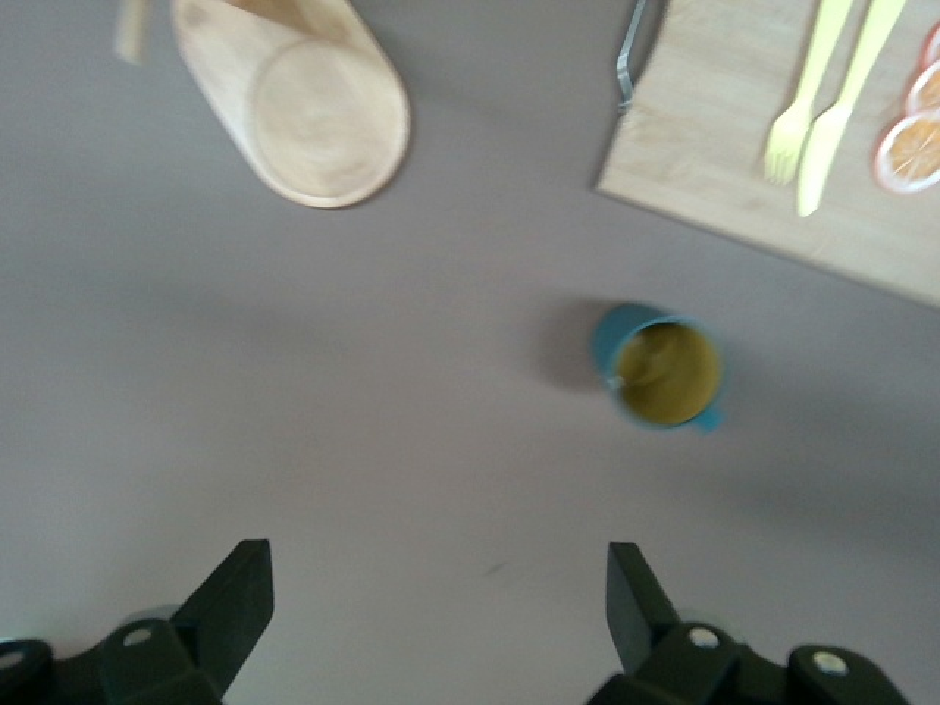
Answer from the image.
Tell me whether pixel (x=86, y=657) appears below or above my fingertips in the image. In the image, pixel (x=86, y=657) is below the fingertips.
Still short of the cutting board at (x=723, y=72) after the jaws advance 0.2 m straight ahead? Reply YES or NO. YES
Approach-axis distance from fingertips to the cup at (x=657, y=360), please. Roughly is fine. That'd be 33 cm.
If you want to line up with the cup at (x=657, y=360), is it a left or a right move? Hmm, right.
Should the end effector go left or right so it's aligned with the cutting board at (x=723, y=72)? Going by the photo, right.
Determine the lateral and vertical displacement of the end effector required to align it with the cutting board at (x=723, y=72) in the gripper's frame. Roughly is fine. Move 20 cm right and 26 cm up.
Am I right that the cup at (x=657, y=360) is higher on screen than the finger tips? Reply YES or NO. YES.
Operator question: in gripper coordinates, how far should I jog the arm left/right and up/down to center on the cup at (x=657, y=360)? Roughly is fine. Go 17 cm right and 3 cm up.
